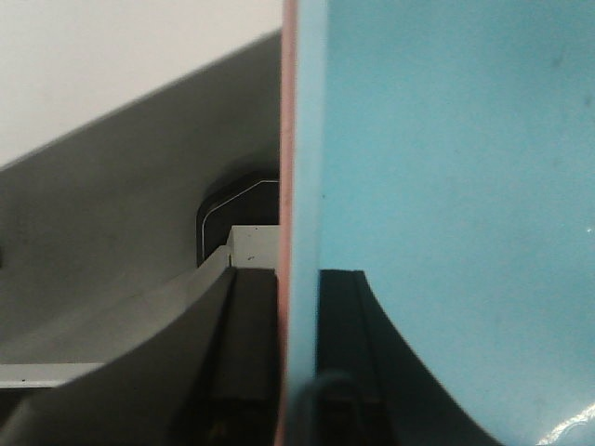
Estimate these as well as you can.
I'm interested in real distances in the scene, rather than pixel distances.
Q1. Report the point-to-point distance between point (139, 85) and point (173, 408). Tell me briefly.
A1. About 11 inches.

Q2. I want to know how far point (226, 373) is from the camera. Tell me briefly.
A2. That's 3 inches.

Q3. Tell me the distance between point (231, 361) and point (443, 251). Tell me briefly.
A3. They're about 5 inches apart.

